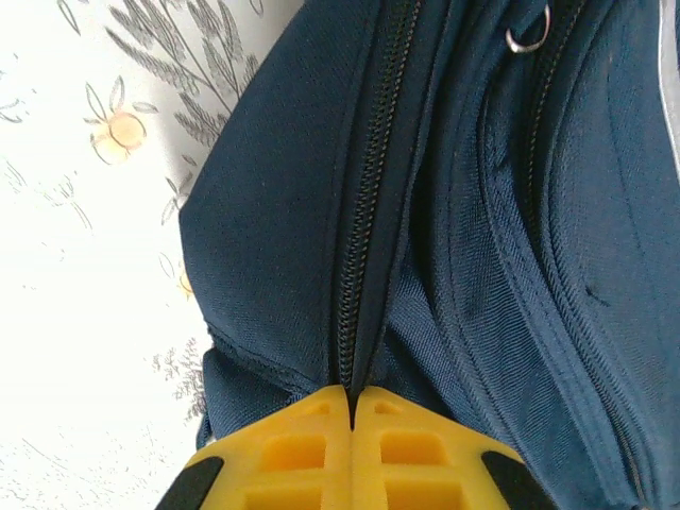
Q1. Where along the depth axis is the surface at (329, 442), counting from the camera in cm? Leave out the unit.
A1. 6.8

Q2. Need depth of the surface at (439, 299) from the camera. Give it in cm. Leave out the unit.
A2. 12.6

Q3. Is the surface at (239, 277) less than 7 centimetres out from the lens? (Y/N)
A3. N.

